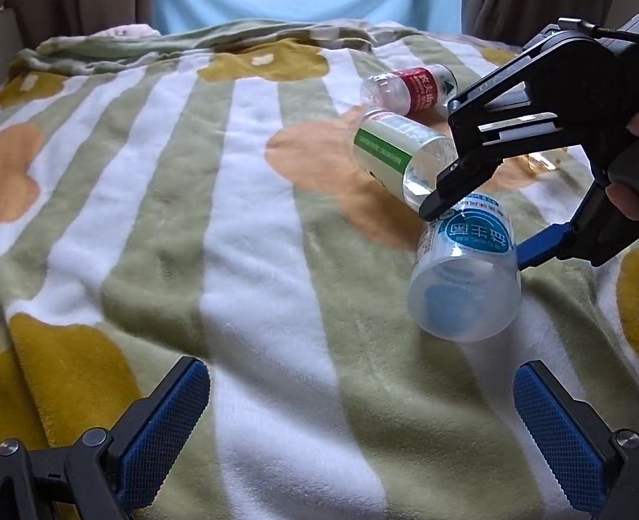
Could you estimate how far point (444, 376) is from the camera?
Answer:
About 18.0 centimetres
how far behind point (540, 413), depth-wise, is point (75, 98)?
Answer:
About 42.3 centimetres
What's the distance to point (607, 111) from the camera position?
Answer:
About 10.2 centimetres
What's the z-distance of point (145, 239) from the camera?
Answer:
About 26.6 centimetres
